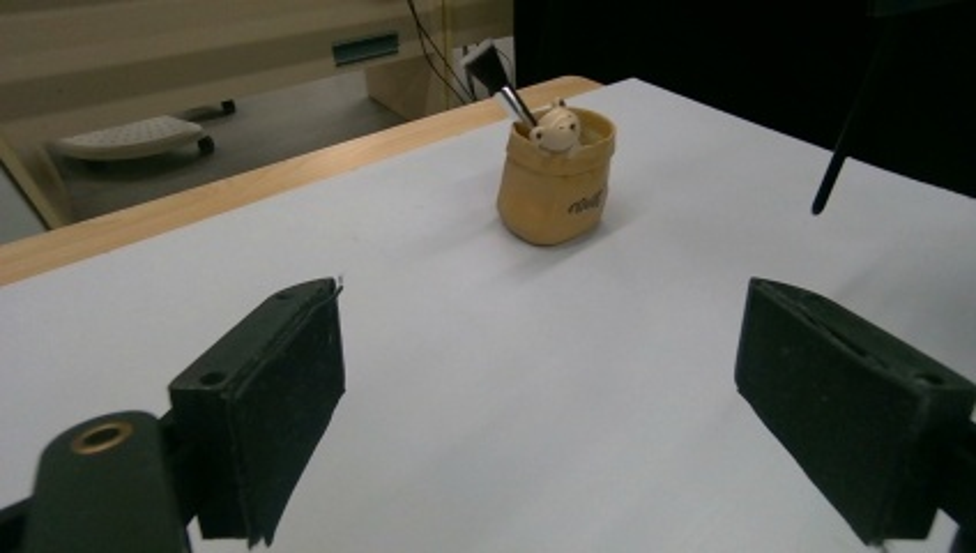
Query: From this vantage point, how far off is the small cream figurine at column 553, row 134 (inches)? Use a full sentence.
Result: The range from the camera to the small cream figurine at column 553, row 134 is 12.3 in.
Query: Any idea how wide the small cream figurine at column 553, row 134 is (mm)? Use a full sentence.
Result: The real-world width of the small cream figurine at column 553, row 134 is close to 30 mm.
